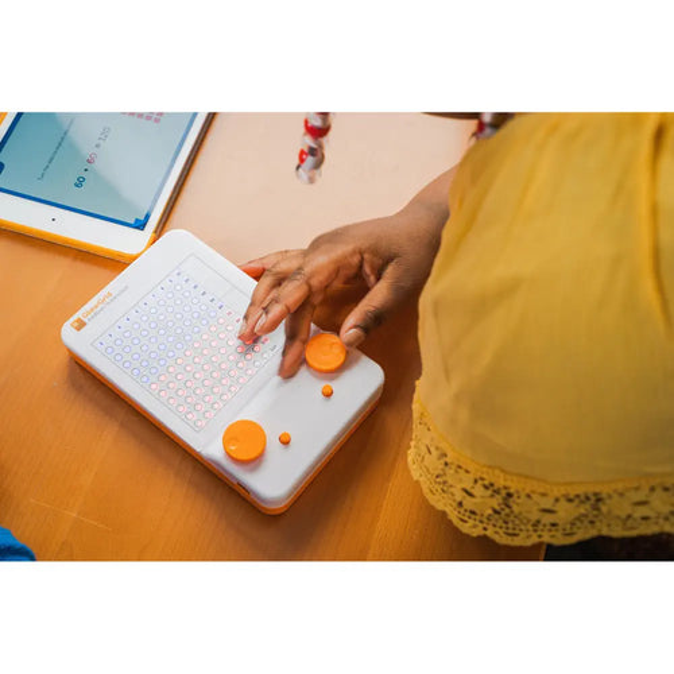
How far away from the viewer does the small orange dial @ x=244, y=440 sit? 73.1 cm
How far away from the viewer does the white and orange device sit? 77.0 cm
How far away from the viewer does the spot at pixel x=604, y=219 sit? 56.4 cm
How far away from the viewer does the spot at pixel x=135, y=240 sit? 84.0 cm
